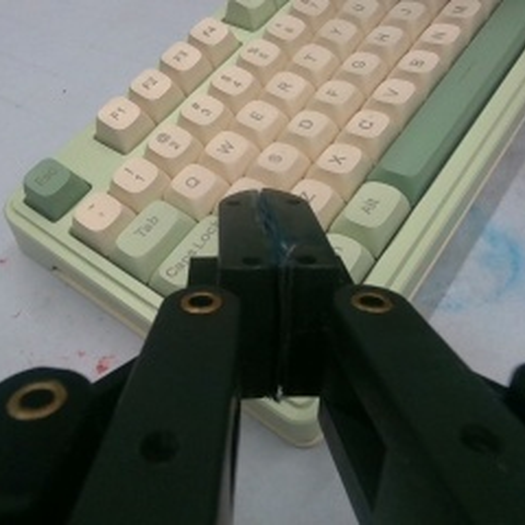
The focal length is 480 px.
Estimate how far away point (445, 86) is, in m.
0.173
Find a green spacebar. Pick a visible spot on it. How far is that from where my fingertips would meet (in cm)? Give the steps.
Where the fingertips would meet: at (255, 242), depth ≈ 10.8 cm
Green spacebar: at (412, 160), depth ≈ 15.6 cm
Forward = object depth − fingertip depth = 15.6 − 10.8 = 4.8 cm
Right of the fingertips ≈ 5.4 cm
Down from the fingertips ≈ -2.9 cm
Distance = √(forward² + right² + down²) = √(4.8² + 5.4² + (-2.9)²) = 7.8 cm
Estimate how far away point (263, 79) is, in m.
0.189
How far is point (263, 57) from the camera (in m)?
0.191
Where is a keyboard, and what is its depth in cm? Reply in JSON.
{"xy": [351, 103], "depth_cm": 17.6}
